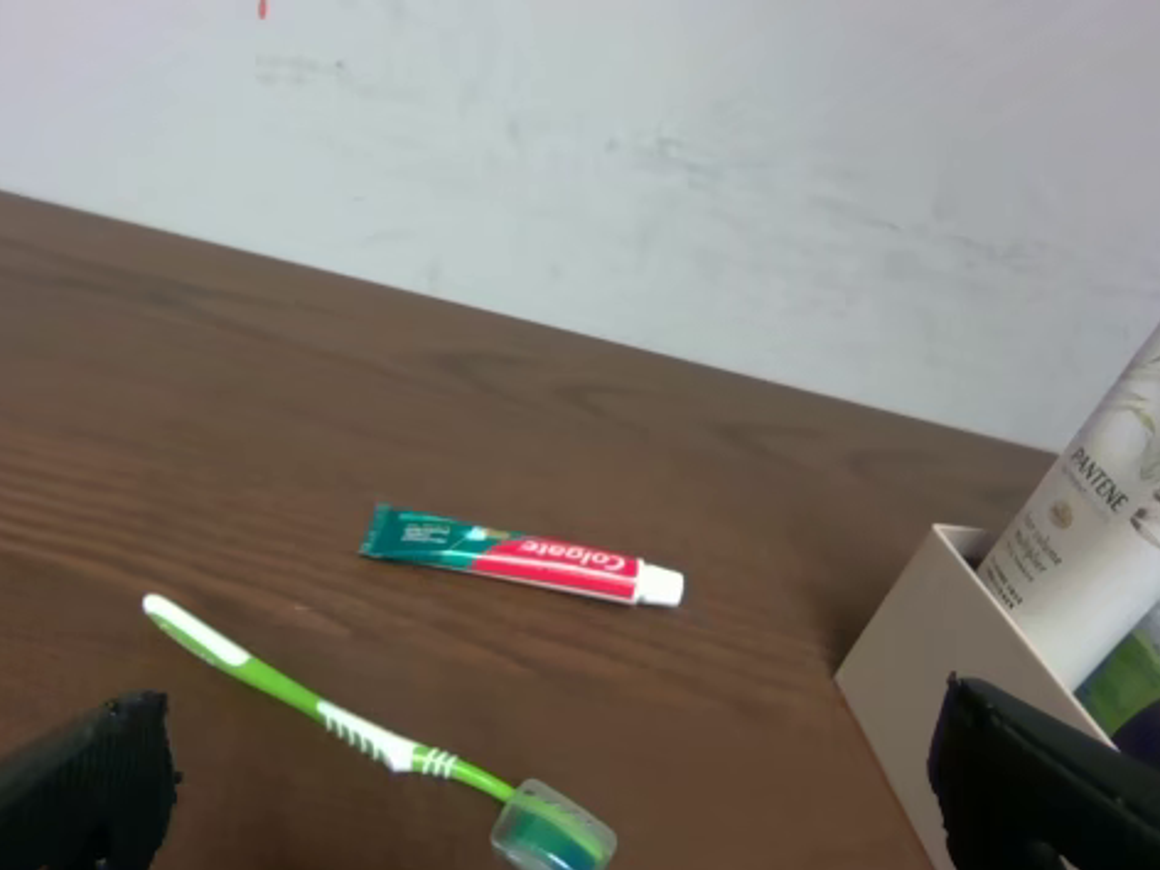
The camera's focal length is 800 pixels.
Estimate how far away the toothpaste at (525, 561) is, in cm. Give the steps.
Physical span ≈ 14.5 cm
Opposite edges: (370, 529), (681, 593)
Apparent span = √((681 − 370)² + (593 − 529)²) = 318 px
Distance = focal length × physical span / apparent span = 800 × 14.5 / 318 = 36.5 cm
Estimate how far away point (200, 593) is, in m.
0.319
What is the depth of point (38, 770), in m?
0.072
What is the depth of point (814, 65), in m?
0.517
